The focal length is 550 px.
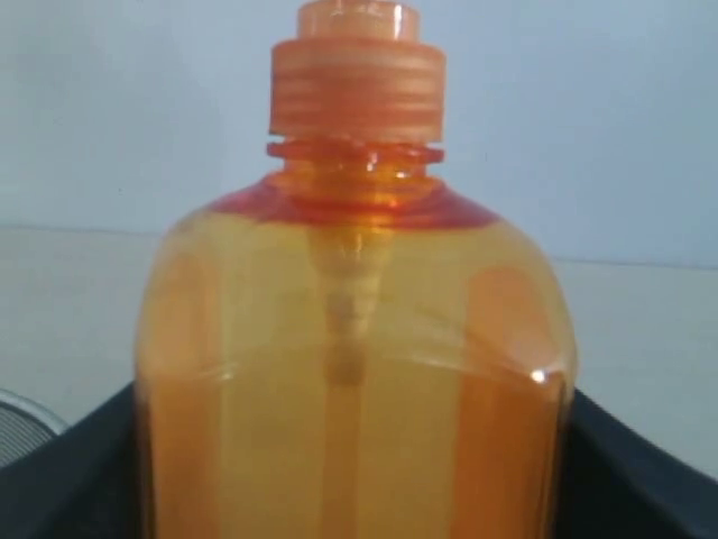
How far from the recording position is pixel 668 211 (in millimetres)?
498

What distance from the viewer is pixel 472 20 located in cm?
43.2

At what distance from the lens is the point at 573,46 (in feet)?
1.431

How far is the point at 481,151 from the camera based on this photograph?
482 mm

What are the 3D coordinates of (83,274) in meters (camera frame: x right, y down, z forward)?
(-0.236, 0.026, 0.481)

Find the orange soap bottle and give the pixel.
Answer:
[352,361]

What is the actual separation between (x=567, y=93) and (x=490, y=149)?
2.90 inches

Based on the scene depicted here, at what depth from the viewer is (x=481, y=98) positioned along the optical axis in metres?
0.460

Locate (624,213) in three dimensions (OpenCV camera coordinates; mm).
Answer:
(241, -28, 502)

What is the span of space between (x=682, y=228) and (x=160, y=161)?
0.476m

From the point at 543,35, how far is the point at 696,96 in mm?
135

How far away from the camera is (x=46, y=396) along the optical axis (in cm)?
34.5

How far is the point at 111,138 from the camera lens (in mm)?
496

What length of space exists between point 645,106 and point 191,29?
372 millimetres

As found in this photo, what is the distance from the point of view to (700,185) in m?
0.484
